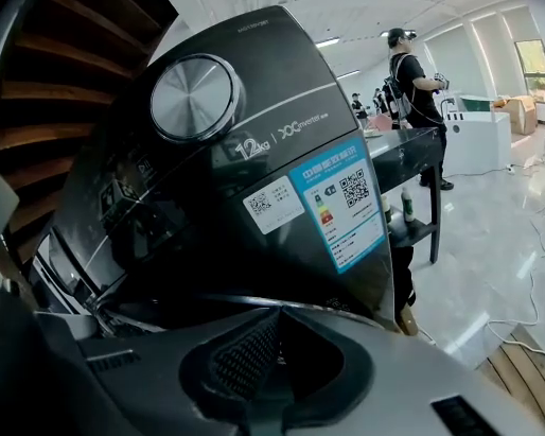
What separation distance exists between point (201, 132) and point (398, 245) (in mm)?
947

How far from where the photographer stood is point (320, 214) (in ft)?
0.43

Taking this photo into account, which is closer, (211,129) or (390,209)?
(211,129)

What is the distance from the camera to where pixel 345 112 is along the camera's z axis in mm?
108

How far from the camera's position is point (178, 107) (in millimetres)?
86

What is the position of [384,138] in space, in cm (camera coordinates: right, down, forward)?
(54.9, -40.6, 65.5)

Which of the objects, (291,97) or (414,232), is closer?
(291,97)

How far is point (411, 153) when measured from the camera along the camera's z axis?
0.47 meters

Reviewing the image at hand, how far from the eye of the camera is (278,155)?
11.3cm

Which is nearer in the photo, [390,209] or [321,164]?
[321,164]

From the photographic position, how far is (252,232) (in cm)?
13.0

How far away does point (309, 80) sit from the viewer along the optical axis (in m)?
0.10

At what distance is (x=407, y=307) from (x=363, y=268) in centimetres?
44.7

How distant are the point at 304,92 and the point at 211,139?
75 mm

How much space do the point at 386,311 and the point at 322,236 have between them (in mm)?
206

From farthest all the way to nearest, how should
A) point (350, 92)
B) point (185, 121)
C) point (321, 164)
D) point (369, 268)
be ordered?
point (350, 92) → point (369, 268) → point (321, 164) → point (185, 121)

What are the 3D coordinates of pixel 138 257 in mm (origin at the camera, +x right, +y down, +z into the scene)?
(-137, 38, 134)

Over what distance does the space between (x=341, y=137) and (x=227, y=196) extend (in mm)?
101

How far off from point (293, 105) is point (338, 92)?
0.04m

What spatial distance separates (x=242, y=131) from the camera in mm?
105

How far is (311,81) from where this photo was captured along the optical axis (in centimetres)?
9.8

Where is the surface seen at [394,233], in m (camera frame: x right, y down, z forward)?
(0.697, 0.083, 0.770)

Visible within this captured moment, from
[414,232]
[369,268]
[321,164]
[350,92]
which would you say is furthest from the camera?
[350,92]
